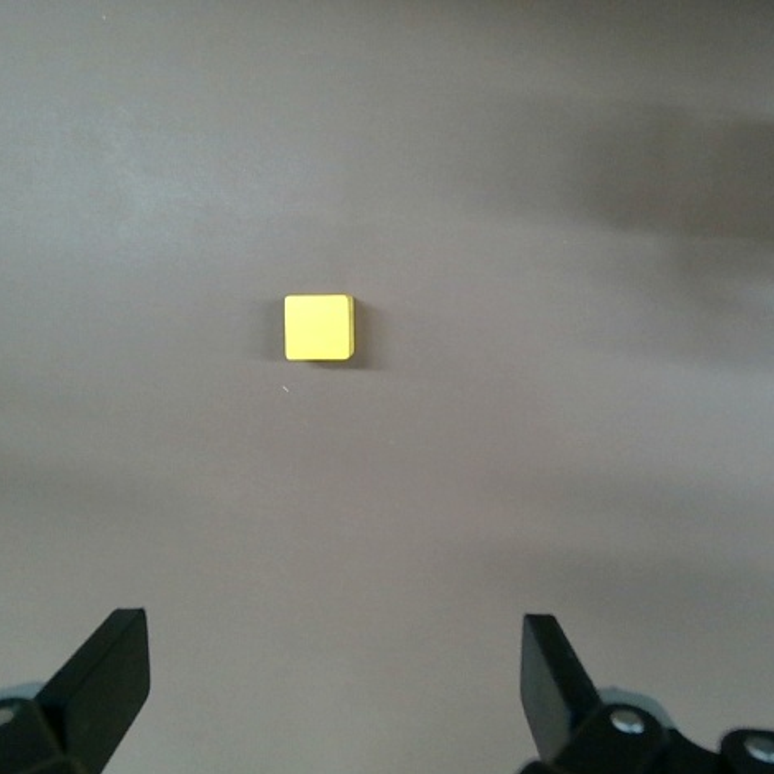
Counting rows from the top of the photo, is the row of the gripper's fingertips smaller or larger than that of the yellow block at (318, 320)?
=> larger
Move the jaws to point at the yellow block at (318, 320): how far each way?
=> 1.4 inches to the left; 3.2 inches up
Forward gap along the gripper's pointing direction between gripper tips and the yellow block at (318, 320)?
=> 13.2 inches
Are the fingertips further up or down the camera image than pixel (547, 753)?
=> up
